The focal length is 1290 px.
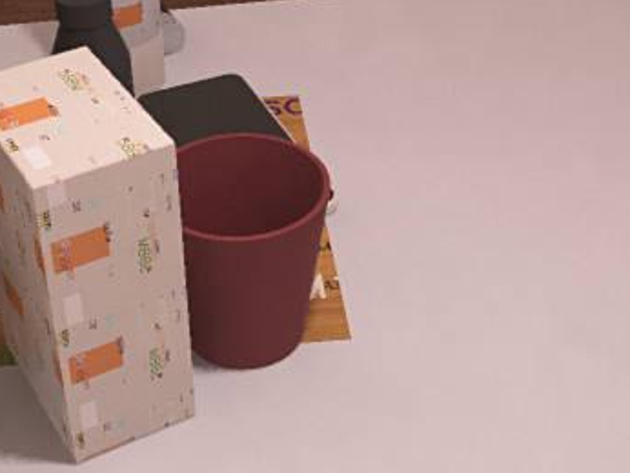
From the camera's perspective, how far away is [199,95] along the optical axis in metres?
0.818

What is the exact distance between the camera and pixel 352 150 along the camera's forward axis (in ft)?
2.578

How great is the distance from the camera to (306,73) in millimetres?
856

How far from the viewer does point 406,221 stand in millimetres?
731

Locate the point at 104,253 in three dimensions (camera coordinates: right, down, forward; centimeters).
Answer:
(-8.6, 0.7, 52.7)

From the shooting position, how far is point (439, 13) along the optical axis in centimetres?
91.9

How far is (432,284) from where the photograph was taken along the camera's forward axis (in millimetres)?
688

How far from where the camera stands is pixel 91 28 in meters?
0.672

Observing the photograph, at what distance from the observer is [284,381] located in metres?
0.631

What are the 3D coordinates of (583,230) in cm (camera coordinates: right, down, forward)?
(14.7, -0.4, 72.5)
